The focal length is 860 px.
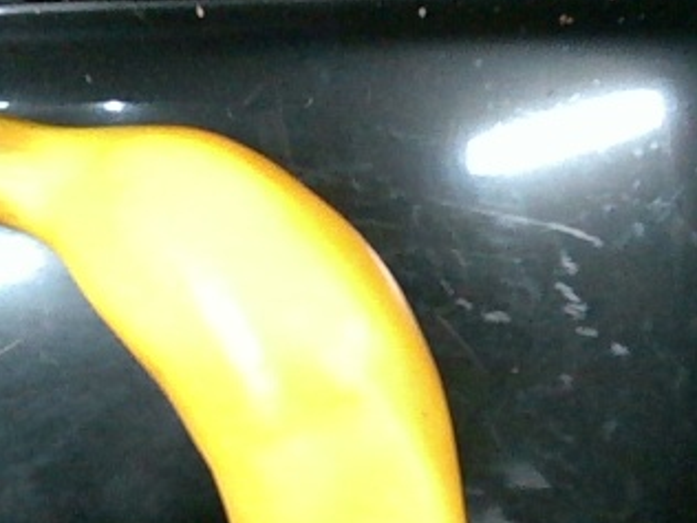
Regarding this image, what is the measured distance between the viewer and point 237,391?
11.3 centimetres

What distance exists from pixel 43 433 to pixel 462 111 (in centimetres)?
9.4

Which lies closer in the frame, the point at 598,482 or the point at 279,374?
the point at 279,374

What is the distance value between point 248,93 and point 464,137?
0.128 feet

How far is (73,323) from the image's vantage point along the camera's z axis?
15.2cm

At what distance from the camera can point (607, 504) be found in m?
0.152

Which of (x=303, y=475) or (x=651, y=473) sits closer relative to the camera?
(x=303, y=475)

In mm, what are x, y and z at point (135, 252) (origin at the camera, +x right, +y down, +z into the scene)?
(-30, -1, 120)

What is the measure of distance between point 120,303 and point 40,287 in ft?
0.122

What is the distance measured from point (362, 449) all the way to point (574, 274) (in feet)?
0.202

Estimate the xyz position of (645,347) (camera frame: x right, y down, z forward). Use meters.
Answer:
(0.054, 0.016, 0.153)

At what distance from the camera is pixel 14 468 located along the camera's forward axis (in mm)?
151

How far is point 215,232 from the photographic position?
0.386 ft

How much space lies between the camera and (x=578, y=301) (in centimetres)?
15.3

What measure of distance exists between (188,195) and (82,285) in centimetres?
2.3

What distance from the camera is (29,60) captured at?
15.3 centimetres

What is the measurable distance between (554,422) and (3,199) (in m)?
0.100

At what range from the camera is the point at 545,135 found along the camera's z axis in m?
0.154

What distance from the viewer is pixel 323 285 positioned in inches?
4.50

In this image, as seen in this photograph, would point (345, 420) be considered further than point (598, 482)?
No

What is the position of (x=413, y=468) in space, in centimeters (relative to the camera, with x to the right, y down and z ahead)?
(0.9, 2.7, 11.1)
